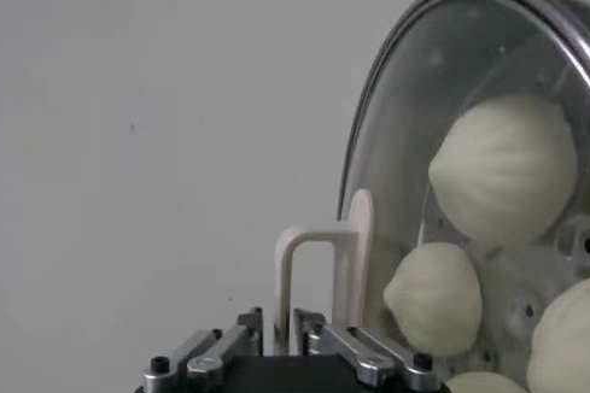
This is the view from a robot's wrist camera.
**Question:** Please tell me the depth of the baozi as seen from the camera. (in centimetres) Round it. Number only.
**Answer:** 25

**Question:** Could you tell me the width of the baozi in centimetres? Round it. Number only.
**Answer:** 6

